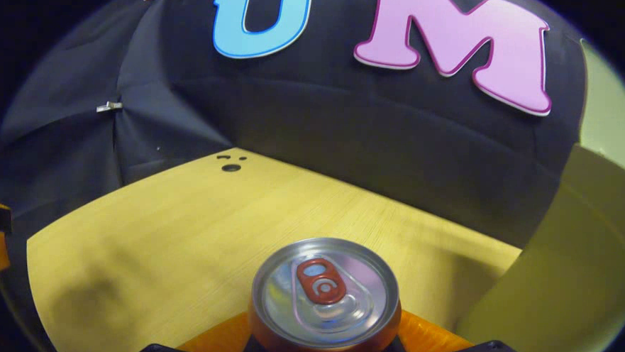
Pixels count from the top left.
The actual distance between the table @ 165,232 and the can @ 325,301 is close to 375 millimetres.
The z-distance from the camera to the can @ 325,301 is 71 millimetres.
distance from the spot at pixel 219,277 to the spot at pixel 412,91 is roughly 467 millimetres
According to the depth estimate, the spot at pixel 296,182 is 589 millimetres from the camera.
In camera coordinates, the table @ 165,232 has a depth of 332 millimetres.
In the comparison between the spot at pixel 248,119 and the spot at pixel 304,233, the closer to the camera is the spot at pixel 304,233.
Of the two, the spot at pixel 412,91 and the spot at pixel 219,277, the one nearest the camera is the spot at pixel 219,277.
